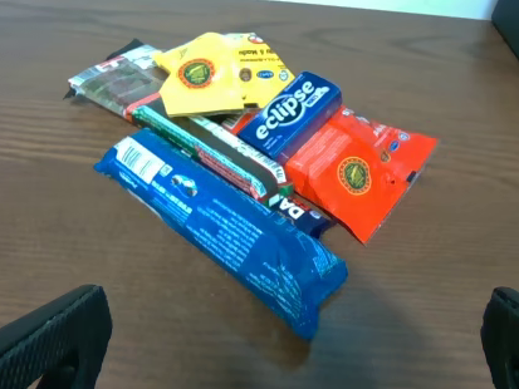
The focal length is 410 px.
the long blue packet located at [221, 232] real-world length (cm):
16.6
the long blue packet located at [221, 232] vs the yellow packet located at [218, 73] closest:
long blue packet
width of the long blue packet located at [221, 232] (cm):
4.1
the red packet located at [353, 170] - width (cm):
7.7
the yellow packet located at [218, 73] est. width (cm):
9.6
